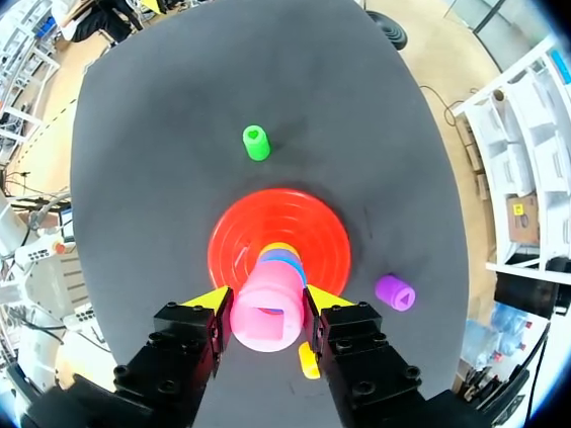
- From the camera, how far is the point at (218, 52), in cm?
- 27.0 centimetres
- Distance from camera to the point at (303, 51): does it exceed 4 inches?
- yes
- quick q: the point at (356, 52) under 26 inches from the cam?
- yes
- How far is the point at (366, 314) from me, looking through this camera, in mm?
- 79 millimetres
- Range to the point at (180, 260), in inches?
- 10.0 inches
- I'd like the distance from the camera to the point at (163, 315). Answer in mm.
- 71 millimetres
